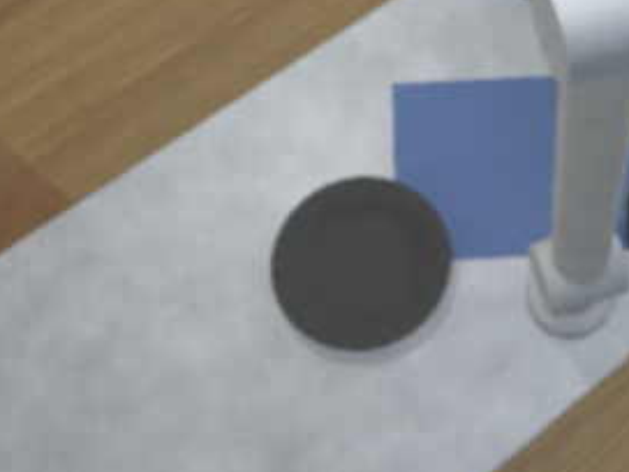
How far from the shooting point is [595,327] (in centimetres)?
99.8

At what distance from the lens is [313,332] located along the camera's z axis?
106.1 cm

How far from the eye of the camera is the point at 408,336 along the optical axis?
106.2cm

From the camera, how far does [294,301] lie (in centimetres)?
107.7

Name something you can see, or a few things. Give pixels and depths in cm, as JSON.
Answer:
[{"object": "plate", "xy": [361, 264], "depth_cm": 108.8}]
